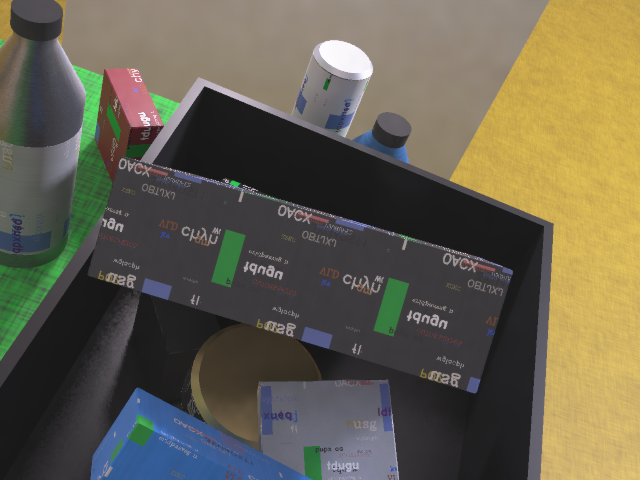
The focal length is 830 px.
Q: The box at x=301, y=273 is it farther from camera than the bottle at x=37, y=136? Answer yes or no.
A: No.
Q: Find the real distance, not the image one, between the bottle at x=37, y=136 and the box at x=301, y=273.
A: 21.9 cm.
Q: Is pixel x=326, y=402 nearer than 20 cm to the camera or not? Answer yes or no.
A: No.
